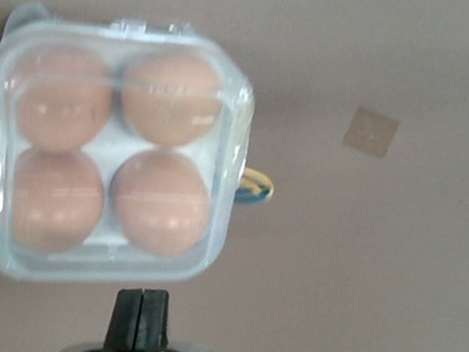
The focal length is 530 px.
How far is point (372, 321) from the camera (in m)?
0.334
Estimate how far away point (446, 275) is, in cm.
33.7
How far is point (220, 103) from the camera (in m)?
0.206
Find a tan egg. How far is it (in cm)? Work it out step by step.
Position in the image: (158, 190)
Edges: (114, 203), (208, 203)
Apparent size = 208 − 114 = 94 px
Real size ≈ 4.0 cm
Distance from the camera = focal length × real size ÷ apparent size = 530 × 4.0 ÷ 94 = 22.6 cm
